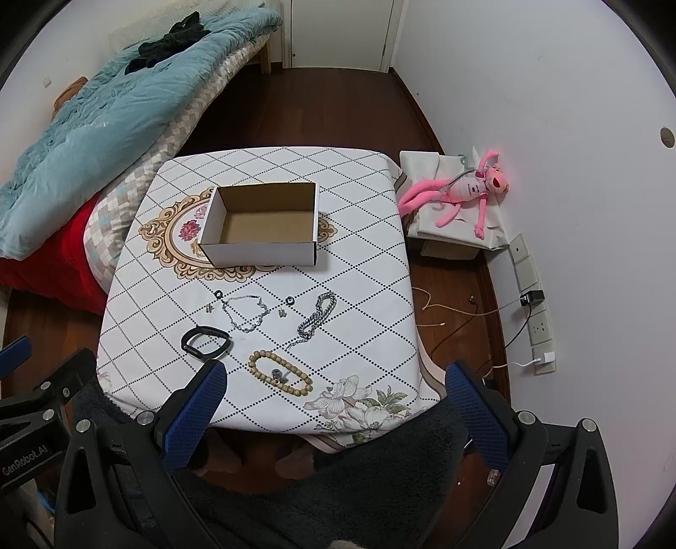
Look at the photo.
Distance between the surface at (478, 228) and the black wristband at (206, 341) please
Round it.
about 33 inches
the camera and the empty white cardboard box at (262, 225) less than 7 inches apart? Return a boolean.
false
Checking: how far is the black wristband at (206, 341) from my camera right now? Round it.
about 14 inches
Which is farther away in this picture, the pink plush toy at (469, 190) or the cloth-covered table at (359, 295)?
the pink plush toy
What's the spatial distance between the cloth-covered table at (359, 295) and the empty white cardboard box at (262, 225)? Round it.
about 8 inches
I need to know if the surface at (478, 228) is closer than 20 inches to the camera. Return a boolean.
false
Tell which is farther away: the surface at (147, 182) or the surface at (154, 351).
the surface at (147, 182)
